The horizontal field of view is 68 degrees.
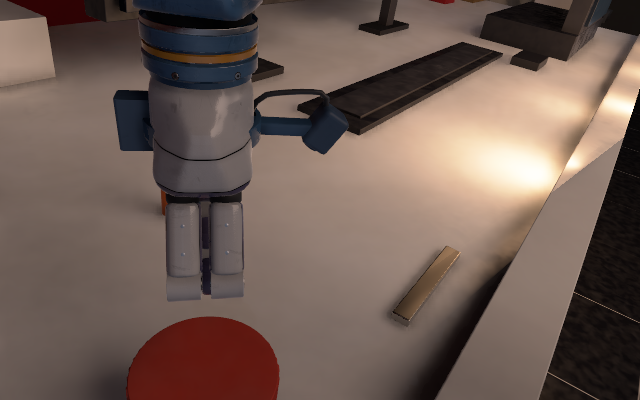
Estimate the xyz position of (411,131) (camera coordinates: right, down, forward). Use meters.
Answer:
(0.209, -0.157, 1.083)

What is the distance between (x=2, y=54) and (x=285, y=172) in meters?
0.633

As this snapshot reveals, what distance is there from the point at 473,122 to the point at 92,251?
92.9 centimetres

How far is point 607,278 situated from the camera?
2413mm

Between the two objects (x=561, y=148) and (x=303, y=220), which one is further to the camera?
(x=561, y=148)

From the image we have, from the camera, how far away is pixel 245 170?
0.253 m

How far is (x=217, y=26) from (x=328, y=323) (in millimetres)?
410

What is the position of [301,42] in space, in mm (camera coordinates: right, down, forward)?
(-62, -531, 1597)

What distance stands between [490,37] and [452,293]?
172.5 centimetres

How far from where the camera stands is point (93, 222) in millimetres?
654

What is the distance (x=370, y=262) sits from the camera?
0.665m

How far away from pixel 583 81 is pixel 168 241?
71.49 inches

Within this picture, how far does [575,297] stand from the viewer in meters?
2.249

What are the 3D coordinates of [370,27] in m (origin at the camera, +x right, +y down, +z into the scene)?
(0.197, -0.674, 1.850)

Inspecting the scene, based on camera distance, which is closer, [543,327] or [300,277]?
[543,327]

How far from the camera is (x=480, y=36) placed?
2.064 meters

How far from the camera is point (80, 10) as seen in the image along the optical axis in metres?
3.396

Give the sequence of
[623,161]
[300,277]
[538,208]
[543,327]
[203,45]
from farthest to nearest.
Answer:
[623,161]
[538,208]
[300,277]
[543,327]
[203,45]

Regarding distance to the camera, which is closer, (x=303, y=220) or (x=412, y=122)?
(x=303, y=220)

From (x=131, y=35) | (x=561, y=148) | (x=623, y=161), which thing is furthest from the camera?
(x=623, y=161)

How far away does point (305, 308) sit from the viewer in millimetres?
574

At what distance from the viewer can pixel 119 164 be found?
0.789 m

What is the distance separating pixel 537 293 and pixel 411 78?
35.41 inches
